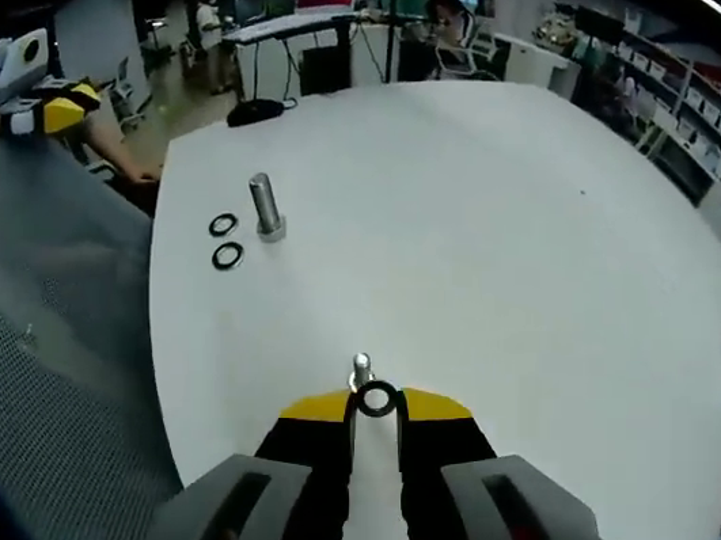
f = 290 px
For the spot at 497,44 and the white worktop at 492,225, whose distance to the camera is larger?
the spot at 497,44
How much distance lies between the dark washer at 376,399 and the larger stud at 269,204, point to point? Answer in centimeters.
19.3 centimeters
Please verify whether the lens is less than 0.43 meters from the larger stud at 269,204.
yes
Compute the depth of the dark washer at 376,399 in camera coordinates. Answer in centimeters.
19.2 centimeters
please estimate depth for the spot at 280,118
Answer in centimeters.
47.2 centimeters
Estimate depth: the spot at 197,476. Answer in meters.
0.149 meters
